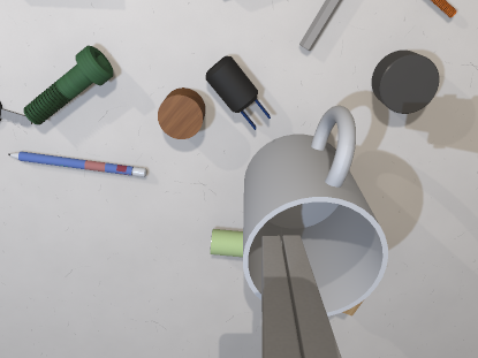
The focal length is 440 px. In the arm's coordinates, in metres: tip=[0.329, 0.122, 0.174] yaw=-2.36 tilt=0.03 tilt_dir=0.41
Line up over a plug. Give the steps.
Plug: pixel (234, 86)
Going straight down, the gripper lands at: (260, 94)
Gap right in the image ≈ -0.018 m
Gap up in the image ≈ 0.010 m
Image right, in the arm's axes = (cos(yaw), sin(yaw)) = (cos(-2.36), sin(-2.36)) = (-0.710, -0.704)
Image up, in the arm's axes = (-sin(yaw), cos(yaw)) = (0.704, -0.710)
Move = gap right × image right + gap up × image up = -0.018 × (-0.710, -0.704) + 0.010 × (0.704, -0.710) = (0.020, 0.006) m
New position = tip + move = (0.329, 0.122) + (0.020, 0.006) = (0.349, 0.128) m
Distance to move = √(0.020² + 0.006²) = 0.021 m
Lined up before moving (within 0.02 m)? 0.021 ≥ 0.02, so no
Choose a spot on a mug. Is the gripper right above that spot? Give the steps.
Mug: pixel (320, 226)
Going straight down, the gripper lands at: (260, 94)
Gap right in the image ≈ 0.051 m
Gap up in the image ≈ -0.102 m
Image right, in the arm's axes = (cos(yaw), sin(yaw)) = (cos(-2.36), sin(-2.36)) = (-0.710, -0.704)
Image up, in the arm's axes = (-sin(yaw), cos(yaw)) = (0.704, -0.710)
Move = gap right × image right + gap up × image up = 0.051 × (-0.710, -0.704) + (-0.102) × (0.704, -0.710) = (-0.108, 0.037) m
New position = tip + move = (0.329, 0.122) + (-0.108, 0.037) = (0.221, 0.159) m
Distance to move = √((-0.108)² + 0.037²) = 0.114 m
Lined up (within 0.02 m)? 0.114 ≥ 0.02, so no
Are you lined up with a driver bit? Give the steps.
Driver bit: pixel (331, 5)
Going straight down, the gripper lands at: (260, 94)
Gap right in the image ≈ 0.044 m
Gap up in the image ≈ 0.059 m
Image right, in the arm's axes = (cos(yaw), sin(yaw)) = (cos(-2.36), sin(-2.36)) = (-0.710, -0.704)
Image up, in the arm's axes = (-sin(yaw), cos(yaw)) = (0.704, -0.710)
Move = gap right × image right + gap up × image up = 0.044 × (-0.710, -0.704) + 0.059 × (0.704, -0.710) = (0.010, -0.073) m
New position = tip + move = (0.329, 0.122) + (0.010, -0.073) = (0.339, 0.049) m
Distance to move = √(0.010² + (-0.073)²) = 0.074 m
Lined up (within 0.02 m)? 0.074 ≥ 0.02, so no
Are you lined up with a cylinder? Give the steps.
Cylinder: pixel (181, 113)
Going straight down, the gripper lands at: (260, 94)
Gap right in the image ≈ -0.054 m
Gap up in the image ≈ -0.007 m
Image right, in the arm's axes = (cos(yaw), sin(yaw)) = (cos(-2.36), sin(-2.36)) = (-0.710, -0.704)
Image up, in the arm's axes = (-sin(yaw), cos(yaw)) = (0.704, -0.710)
Move = gap right × image right + gap up × image up = -0.054 × (-0.710, -0.704) + (-0.007) × (0.704, -0.710) = (0.033, 0.043) m
New position = tip + move = (0.329, 0.122) + (0.033, 0.043) = (0.362, 0.165) m
Distance to move = √(0.033² + 0.043²) = 0.054 m
Lined up (within 0.02 m)? 0.054 ≥ 0.02, so no
